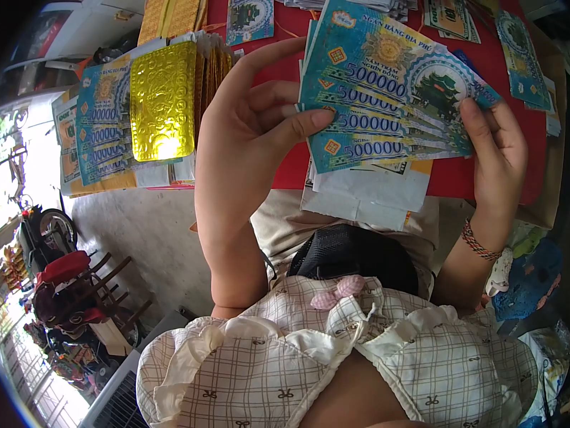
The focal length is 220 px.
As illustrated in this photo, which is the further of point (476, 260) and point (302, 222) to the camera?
point (302, 222)

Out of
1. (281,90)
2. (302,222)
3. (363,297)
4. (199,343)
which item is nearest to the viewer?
(281,90)

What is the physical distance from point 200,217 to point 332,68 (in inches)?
5.53

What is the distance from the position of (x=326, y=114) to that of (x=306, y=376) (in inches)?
8.03

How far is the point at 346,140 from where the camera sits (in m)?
0.159

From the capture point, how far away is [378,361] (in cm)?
14.4

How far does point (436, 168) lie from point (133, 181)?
0.301 meters

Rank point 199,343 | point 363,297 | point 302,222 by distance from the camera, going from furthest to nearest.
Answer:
point 302,222, point 363,297, point 199,343

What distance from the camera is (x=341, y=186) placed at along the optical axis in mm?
220

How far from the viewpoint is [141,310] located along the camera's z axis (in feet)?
4.487

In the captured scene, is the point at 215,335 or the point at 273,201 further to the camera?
the point at 273,201

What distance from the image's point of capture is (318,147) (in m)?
0.167

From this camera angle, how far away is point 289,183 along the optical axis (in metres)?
0.244

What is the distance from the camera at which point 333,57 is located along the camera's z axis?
11.6 centimetres

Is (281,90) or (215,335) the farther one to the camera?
(215,335)

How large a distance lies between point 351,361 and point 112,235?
5.954ft

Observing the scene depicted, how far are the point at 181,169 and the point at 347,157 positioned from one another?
134 mm

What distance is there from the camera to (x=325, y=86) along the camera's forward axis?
132mm

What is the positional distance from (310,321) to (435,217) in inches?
13.00

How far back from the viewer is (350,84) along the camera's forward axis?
12.9 centimetres

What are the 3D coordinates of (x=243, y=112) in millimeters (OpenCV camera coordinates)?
(-29, -67, 134)

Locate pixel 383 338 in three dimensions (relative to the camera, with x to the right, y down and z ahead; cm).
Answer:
(7.8, 10.1, 14.4)

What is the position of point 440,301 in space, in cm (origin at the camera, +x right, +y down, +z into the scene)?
(24.9, 14.1, 26.8)
